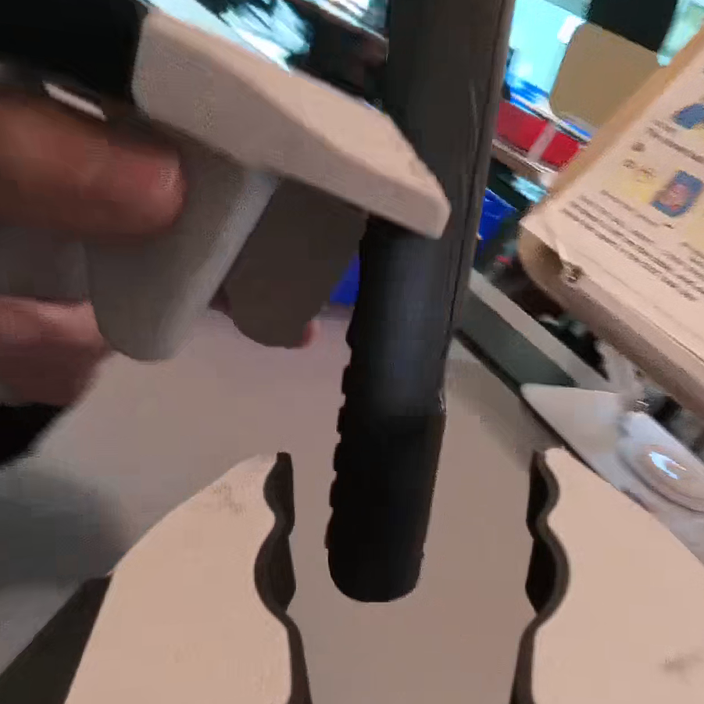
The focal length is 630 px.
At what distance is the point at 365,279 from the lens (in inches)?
5.19

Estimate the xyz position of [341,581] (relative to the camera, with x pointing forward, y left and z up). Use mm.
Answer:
(135, 2, -53)

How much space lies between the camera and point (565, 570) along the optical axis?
8.5 centimetres

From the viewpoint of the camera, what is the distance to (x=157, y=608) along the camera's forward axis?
0.272 feet

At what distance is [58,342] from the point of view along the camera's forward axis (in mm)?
165

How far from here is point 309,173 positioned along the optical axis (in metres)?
0.117

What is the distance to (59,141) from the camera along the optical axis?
12.8 centimetres

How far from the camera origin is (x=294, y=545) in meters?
0.248

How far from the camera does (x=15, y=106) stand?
0.131m

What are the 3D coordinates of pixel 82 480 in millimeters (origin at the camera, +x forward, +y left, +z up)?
(239, 99, -51)

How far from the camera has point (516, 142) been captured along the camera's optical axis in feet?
7.985
